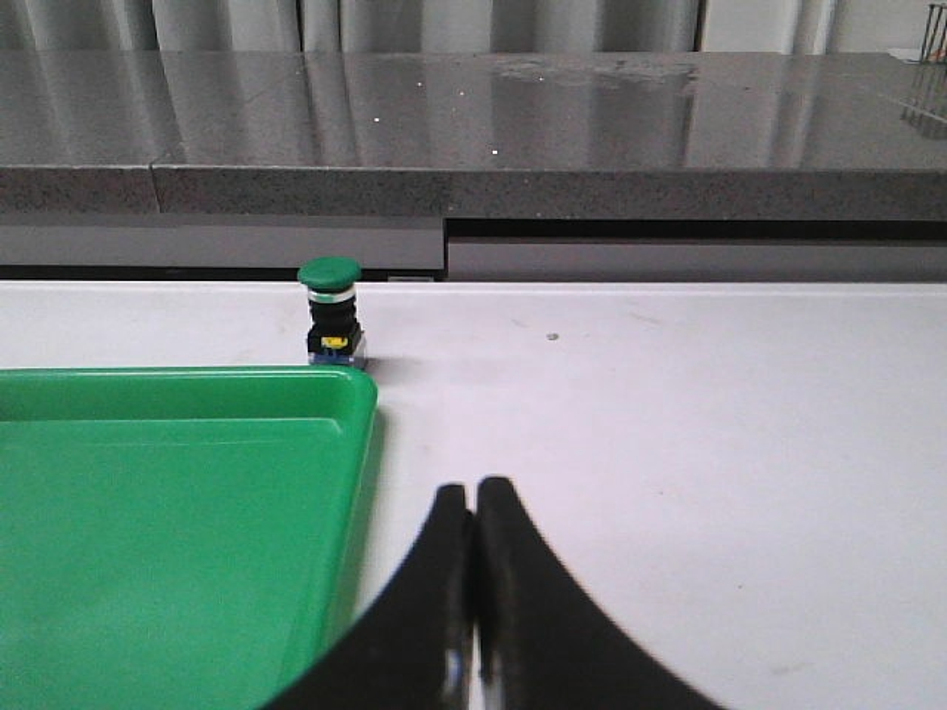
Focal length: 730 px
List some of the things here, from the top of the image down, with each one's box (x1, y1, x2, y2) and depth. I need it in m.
black bottle with green cap: [297, 257, 365, 368], 0.452 m
green tray: [0, 367, 376, 710], 0.350 m

